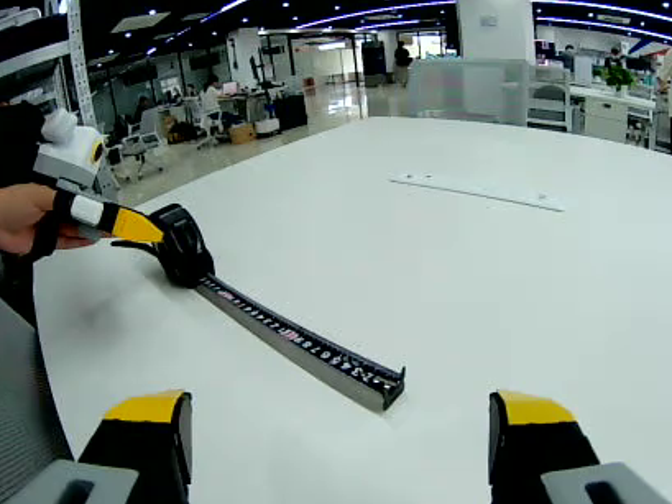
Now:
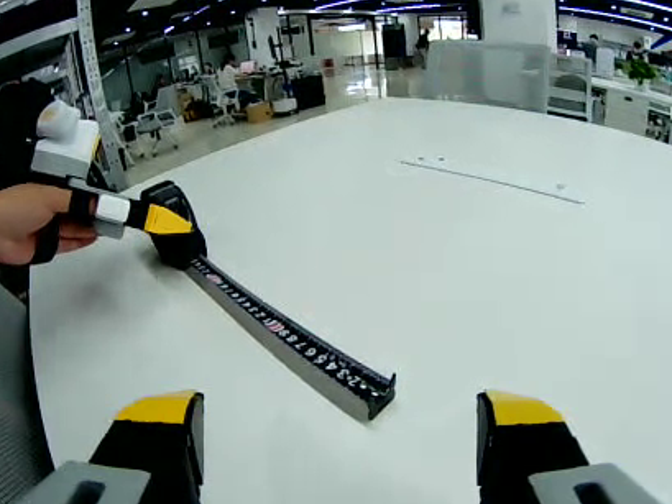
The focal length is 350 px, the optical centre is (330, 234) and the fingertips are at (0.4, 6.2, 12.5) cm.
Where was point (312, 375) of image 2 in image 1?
[328, 374]
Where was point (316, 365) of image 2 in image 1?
[332, 365]
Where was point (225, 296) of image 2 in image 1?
[238, 310]
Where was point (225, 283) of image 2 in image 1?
[237, 298]
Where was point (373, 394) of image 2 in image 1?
[386, 387]
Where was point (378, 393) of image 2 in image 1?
[390, 385]
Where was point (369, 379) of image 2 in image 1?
[381, 374]
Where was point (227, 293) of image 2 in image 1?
[239, 307]
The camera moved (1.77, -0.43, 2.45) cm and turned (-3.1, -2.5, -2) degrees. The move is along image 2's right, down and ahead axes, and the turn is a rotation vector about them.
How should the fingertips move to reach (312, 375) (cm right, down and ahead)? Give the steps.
In image 1: (328, 374)
Lens distortion: small
Without the rotation = (328, 374) rotated by (3.1, 2.5, 2) degrees = (339, 353)
Parallax in x = 339 − 312 = 27 px
Pixels from centre = 339 − 330 = 9 px
Depth = (focal length × move right − pixels from centre × move ahead) ÷ parallax = (350 × 1.77 − 9 × 2.45) ÷ 27 = (619.5 − 22.05) ÷ 27 = 597.45 ÷ 27 = 22.1 cm
Right of the camera ≈ -1.2 cm
Down from the camera ≈ 9.4 cm
Offset = (right, down, depth) − fingertips = (-1.2, 9.4, 22.1) − (0.4, 6.2, 12.5) = (-1.6, 3.2, 9.6) cm
Between the fingers? no
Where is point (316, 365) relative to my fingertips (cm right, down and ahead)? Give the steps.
In image 1: (332, 365)
Lens distortion: small
Without the rotation = (332, 365) rotated by (3.1, 2.5, 2) degrees = (343, 344)
Parallax in x = 343 − 316 = 27 px
Pixels from centre = 343 − 330 = 13 px
Depth = (focal length × move right − pixels from centre × move ahead) ÷ parallax = (350 × 1.77 − 13 × 2.45) ÷ 27 = (619.5 − 31.85) ÷ 27 = 587.65 ÷ 27 = 21.8 cm
Right of the camera ≈ -1.0 cm
Down from the camera ≈ 8.5 cm
Offset = (right, down, depth) − fingertips = (-1.0, 8.5, 21.8) − (0.4, 6.2, 12.5) = (-1.4, 2.3, 9.3) cm
Between the fingers? no
